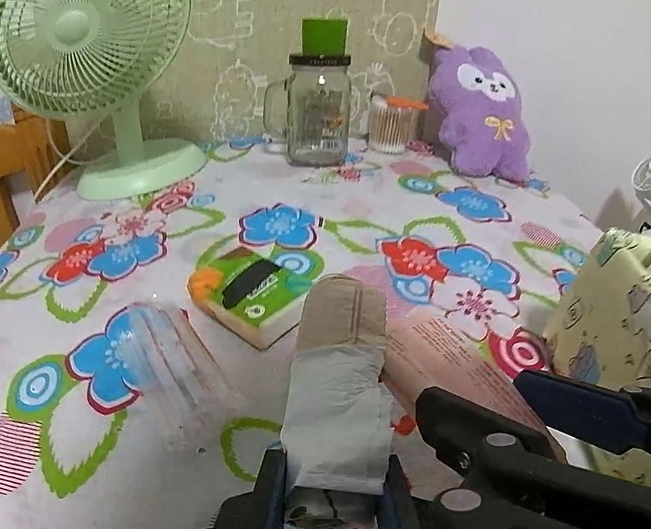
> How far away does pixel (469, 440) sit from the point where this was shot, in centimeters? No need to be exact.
Maybe 9 centimeters.
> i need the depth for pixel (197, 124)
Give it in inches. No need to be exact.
It's about 23 inches away.
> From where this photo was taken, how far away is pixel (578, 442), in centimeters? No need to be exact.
Pixel (578, 442) sits about 19 centimeters away.
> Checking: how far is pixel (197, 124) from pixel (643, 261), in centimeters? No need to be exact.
I get 58 centimeters.
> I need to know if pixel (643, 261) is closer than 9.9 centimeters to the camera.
No.
